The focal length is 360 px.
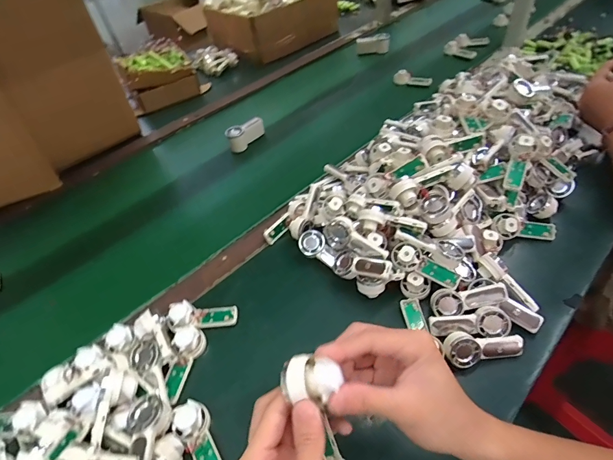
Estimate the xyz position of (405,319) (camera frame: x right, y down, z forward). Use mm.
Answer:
(132, 119, 481)

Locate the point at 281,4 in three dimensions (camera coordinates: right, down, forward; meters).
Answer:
(-0.072, -0.648, 1.038)

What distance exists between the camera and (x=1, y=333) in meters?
0.775

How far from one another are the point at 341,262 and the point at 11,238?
2.313 ft

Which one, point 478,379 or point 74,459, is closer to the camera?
point 74,459

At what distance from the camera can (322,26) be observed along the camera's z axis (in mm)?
1157

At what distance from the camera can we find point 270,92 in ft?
3.746

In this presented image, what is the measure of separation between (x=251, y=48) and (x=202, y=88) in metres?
0.211

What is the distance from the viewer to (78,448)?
35.4 centimetres

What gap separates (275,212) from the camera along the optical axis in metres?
0.657

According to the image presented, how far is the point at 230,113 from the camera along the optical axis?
43.46 inches

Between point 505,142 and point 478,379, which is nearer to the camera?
point 478,379

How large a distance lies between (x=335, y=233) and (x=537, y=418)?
102.1 centimetres

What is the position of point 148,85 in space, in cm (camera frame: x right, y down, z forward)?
(-39.8, -36.5, 91.2)

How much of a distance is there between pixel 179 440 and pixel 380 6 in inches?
51.74

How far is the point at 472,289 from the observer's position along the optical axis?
1.572 feet

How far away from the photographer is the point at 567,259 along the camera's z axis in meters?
0.547

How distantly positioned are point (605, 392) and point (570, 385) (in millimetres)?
82

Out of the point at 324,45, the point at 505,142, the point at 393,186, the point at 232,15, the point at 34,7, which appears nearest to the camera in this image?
the point at 393,186

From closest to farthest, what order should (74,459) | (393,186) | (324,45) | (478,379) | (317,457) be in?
1. (317,457)
2. (74,459)
3. (478,379)
4. (393,186)
5. (324,45)

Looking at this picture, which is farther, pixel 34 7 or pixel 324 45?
pixel 324 45

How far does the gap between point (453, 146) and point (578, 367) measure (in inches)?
35.50

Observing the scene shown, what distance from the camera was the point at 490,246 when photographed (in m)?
0.538
